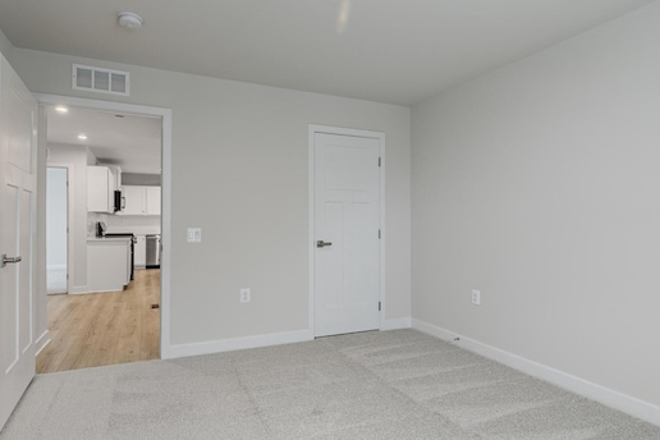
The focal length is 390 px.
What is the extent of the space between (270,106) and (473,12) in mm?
1891

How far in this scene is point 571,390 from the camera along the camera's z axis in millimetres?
2762

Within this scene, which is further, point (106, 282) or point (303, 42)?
point (106, 282)

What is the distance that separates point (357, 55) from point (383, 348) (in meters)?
2.52

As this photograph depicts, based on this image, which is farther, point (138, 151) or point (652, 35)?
point (138, 151)

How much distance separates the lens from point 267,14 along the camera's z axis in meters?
2.38

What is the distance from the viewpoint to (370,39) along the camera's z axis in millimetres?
2725

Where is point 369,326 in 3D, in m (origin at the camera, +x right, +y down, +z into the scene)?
(0.40, 1.13, 4.13)

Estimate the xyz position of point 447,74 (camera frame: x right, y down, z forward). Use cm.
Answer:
(101, -126, 343)

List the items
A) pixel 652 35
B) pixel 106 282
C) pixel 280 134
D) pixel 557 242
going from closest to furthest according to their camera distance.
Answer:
1. pixel 652 35
2. pixel 557 242
3. pixel 280 134
4. pixel 106 282

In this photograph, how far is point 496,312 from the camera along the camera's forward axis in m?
3.34

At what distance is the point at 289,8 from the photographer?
2.31 metres

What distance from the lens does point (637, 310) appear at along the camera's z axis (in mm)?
2460

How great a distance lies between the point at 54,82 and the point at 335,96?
2.45 metres

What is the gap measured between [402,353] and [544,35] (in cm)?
266

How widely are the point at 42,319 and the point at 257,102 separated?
2.82 meters

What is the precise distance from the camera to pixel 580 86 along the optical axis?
2.74 metres

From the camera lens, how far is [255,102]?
356 centimetres

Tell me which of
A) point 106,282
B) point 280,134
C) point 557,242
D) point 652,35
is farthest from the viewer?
point 106,282

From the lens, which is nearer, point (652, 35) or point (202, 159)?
point (652, 35)

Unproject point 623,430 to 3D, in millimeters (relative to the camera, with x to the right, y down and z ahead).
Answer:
(1617, 1165, 2269)

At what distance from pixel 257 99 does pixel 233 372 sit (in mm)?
2392

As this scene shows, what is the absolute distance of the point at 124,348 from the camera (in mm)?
3465
